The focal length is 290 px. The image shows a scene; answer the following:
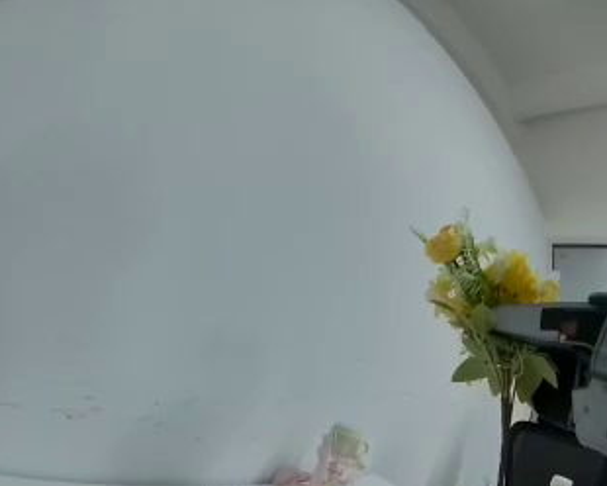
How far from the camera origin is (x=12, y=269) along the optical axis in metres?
0.298

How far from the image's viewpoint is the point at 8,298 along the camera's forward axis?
0.935 ft

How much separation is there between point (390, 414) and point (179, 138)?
0.863 metres

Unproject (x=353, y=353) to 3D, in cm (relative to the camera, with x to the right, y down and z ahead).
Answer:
(12.9, 25.6, 69.6)

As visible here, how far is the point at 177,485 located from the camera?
37.7 centimetres

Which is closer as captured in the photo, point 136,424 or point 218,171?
point 136,424

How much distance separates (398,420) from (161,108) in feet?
3.213

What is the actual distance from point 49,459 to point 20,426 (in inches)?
3.02

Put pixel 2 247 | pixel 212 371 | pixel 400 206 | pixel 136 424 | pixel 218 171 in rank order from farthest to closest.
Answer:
pixel 400 206 → pixel 218 171 → pixel 212 371 → pixel 136 424 → pixel 2 247

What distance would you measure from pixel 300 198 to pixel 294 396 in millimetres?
416

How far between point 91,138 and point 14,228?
0.620 feet

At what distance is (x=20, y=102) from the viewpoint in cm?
34.7

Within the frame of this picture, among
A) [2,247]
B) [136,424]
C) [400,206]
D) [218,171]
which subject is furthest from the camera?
[400,206]

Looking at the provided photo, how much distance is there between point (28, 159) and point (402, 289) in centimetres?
88.1

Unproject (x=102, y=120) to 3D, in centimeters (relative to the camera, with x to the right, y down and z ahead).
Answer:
(-30.5, -22.7, 42.8)

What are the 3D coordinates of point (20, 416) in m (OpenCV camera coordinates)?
(-0.412, 0.232, 0.249)

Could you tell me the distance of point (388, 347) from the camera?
78.5cm

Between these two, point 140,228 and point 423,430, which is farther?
point 423,430

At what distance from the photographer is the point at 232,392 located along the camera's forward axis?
1.589 ft

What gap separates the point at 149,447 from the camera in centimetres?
36.6

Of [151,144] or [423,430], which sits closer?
[151,144]

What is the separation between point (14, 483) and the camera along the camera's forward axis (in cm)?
19.1

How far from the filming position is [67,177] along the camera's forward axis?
1.235ft
